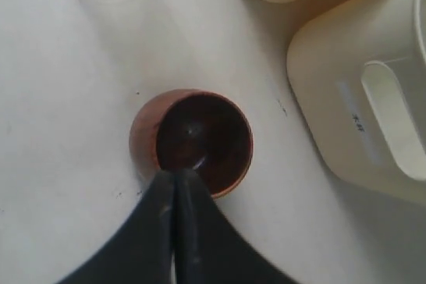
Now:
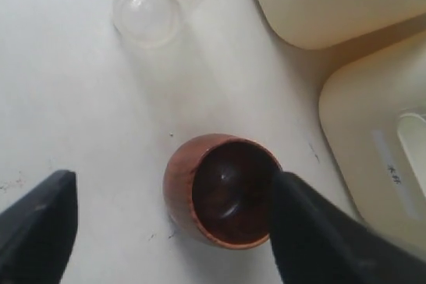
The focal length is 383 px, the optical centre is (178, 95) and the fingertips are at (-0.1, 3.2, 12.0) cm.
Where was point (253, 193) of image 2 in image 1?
[220, 146]
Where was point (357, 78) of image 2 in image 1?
[324, 30]
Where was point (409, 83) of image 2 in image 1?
[375, 30]
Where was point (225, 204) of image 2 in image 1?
[193, 158]
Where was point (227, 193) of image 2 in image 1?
[194, 148]
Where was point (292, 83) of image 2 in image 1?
[260, 38]
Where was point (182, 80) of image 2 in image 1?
[147, 37]
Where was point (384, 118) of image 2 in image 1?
[349, 68]
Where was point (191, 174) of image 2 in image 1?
[155, 128]
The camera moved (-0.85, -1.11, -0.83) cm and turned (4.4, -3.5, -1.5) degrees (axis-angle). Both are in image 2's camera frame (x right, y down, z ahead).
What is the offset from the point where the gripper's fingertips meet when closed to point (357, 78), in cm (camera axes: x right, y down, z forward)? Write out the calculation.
Match in image 1: (324, 30)
Lens distortion: small
Corrected for the turn = (324, 30) rotated by (-4.4, 3.5, 1.5) degrees = (351, 63)
Shift in y = 63 - 78 = -15 px
Pixels from centre = 63 - 95 = -32 px
Depth = (focal length × move down - pixels from centre × move ahead) / shift = (383 × (-1.11) - (-32) × (-0.83)) / (-15) = (-425.13 - 26.56) / (-15) = -451.69 / (-15) = 30.1 cm
Right of the camera ≈ 13.9 cm
Down from the camera ≈ -1.3 cm
From the fingertips = (right, down, depth) - fingertips = (13.9, -1.3, 30.1) - (-0.1, 3.2, 12.0) = (14.0, -4.5, 18.1) cm
Would closing now pinch that exact spot? no
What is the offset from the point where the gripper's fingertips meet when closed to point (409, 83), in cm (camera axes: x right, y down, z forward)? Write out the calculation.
Match in image 1: (375, 30)
Lens distortion: small
Corrected for the turn = (375, 30) rotated by (-4.4, 3.5, 1.5) degrees = (405, 64)
Shift in y = 64 - 83 = -19 px
Pixels from centre = 64 - 95 = -31 px
Depth = (focal length × move down - pixels from centre × move ahead) / shift = (383 × (-1.11) - (-31) × (-0.83)) / (-19) = (-425.13 - 25.73) / (-19) = -450.86 / (-19) = 23.7 cm
Right of the camera ≈ 14.1 cm
Down from the camera ≈ -0.8 cm
From the fingertips = (right, down, depth) - fingertips = (14.1, -0.8, 23.7) - (-0.1, 3.2, 12.0) = (14.2, -4.0, 11.7) cm
Would closing now pinch that exact spot? no
